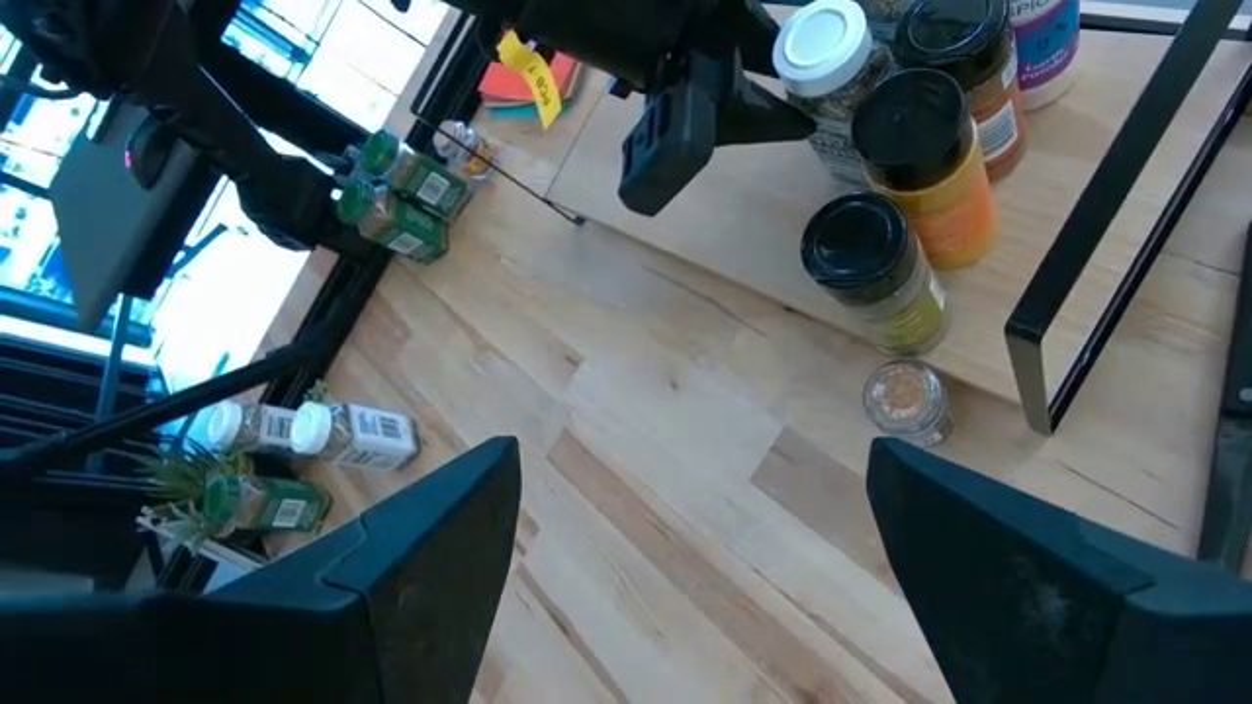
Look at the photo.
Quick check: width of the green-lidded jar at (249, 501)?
Just about 5.3 centimetres.
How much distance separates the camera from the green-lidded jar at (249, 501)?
I'd estimate 60.9 centimetres.
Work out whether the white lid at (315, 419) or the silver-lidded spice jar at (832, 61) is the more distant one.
The white lid is the more distant one.
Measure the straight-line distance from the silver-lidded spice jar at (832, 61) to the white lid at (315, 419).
Looks like 48.3 centimetres.
